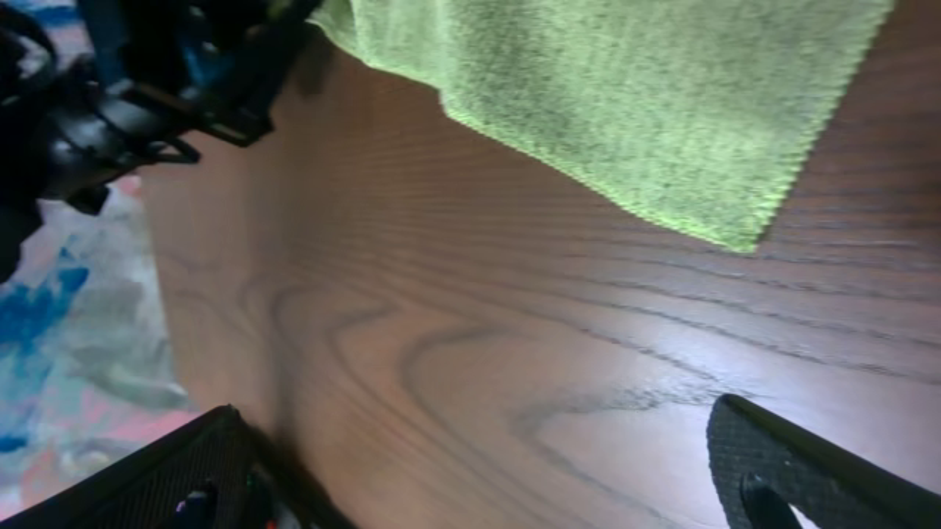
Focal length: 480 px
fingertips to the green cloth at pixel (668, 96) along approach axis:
8.5 cm
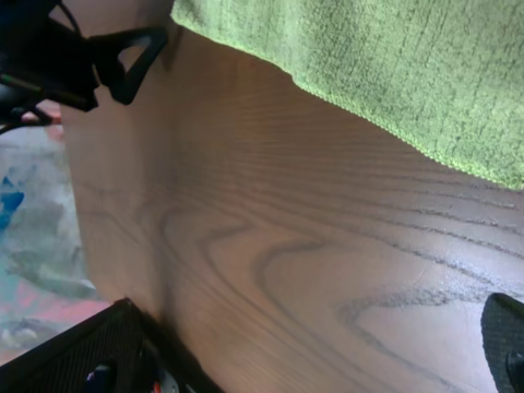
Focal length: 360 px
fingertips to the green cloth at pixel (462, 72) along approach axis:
8.4 cm
